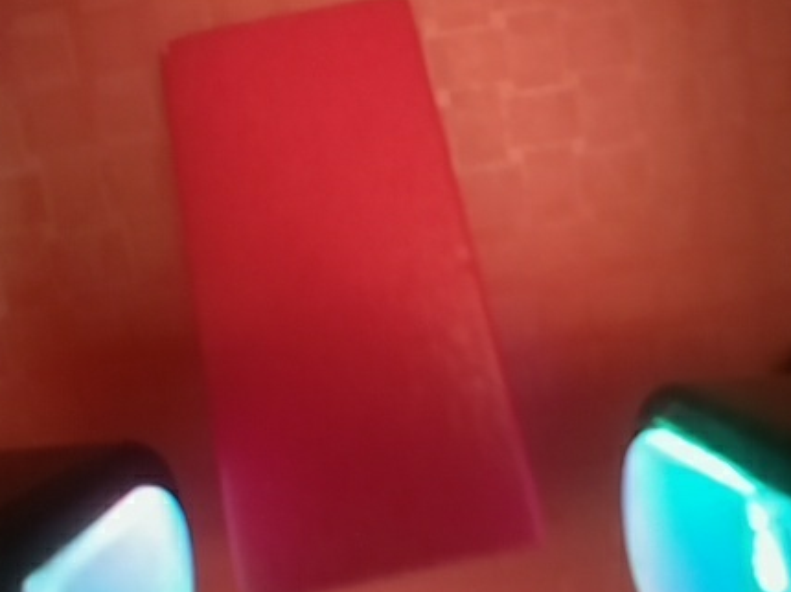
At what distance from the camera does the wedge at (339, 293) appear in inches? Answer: around 2.3 inches
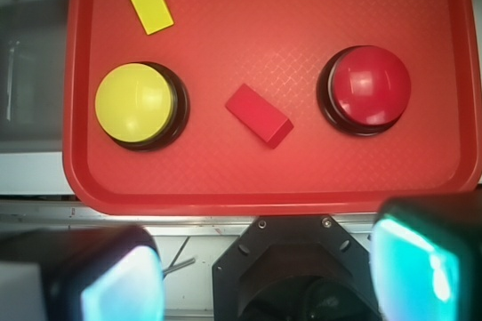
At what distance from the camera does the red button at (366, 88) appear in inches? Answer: around 10.0 inches
